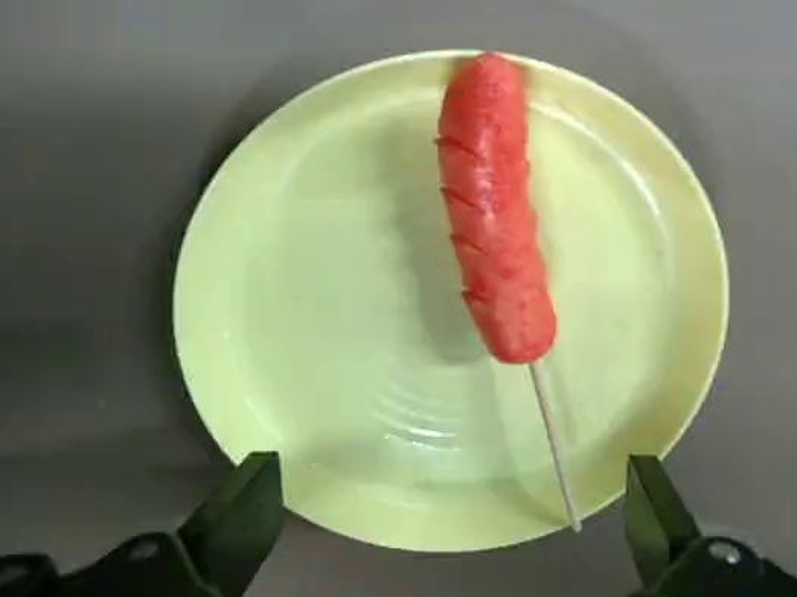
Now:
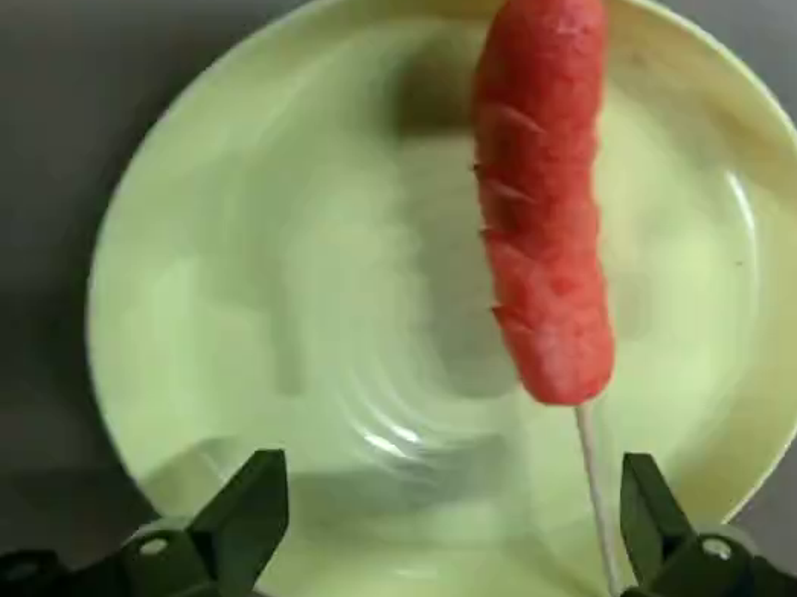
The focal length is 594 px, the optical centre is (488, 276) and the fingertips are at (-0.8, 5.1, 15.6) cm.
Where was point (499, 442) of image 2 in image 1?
[478, 399]
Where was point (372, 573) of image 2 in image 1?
[394, 510]
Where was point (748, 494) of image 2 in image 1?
[679, 432]
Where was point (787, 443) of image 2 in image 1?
[705, 390]
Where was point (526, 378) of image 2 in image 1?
[488, 343]
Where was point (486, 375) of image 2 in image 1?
[464, 344]
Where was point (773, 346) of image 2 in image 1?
[688, 314]
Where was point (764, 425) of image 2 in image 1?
[687, 376]
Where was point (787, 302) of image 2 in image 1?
[695, 280]
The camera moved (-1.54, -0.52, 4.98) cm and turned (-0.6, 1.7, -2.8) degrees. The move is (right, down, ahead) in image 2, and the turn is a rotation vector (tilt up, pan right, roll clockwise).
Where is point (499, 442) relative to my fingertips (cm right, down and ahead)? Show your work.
In image 1: (478, 399)
Lens distortion: small
Corrected for the turn = (478, 399) rotated by (0.6, -1.7, 2.8) degrees = (455, 392)
Parallax in y = 392 - 442 = -50 px
Pixels from centre = 392 - 276 = 116 px
Depth = (focal length * move down - pixels from centre * move ahead) / parallax = (594 * (-0.52) - 116 * 4.98) / (-50) = (-308.88 - 577.68) / (-50) = -886.56 / (-50) = 17.7 cm
Right of the camera = (x - centre x) * depth / focal length = (499 - 488) * 17.7 / 594 = 0.3 cm
Down from the camera = (y - centre y) * depth / focal length = (442 - 276) * 17.7 / 594 = 4.9 cm
From the fingertips = (right, down, depth) - fingertips = (0.3, 4.9, 17.7) - (-0.8, 5.1, 15.6) = (1.1, -0.2, 2.1) cm
Between the fingers? no
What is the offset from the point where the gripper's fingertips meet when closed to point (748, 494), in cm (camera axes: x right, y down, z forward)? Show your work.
In image 1: (679, 432)
Lens distortion: small
Corrected for the turn = (679, 432) rotated by (0.6, -1.7, 2.8) degrees = (652, 433)
Parallax in x = 652 - 748 = -96 px
Pixels from centre = 652 - 488 = 164 px
Depth = (focal length * move right - pixels from centre * move ahead) / parallax = (594 * (-1.54) - 164 * 4.98) / (-96) = (-914.76 - 816.72) / (-96) = -1731.48 / (-96) = 18.0 cm
Right of the camera: about 8.0 cm
Down from the camera: about 6.7 cm
From the fingertips = (right, down, depth) - fingertips = (8.0, 6.7, 18.0) - (-0.8, 5.1, 15.6) = (8.8, 1.6, 2.4) cm
Between the fingers? no
